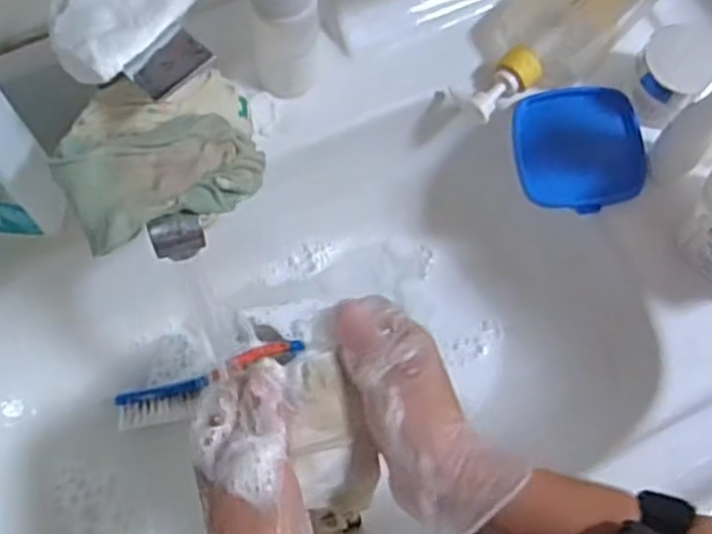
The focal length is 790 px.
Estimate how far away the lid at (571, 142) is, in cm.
60.4
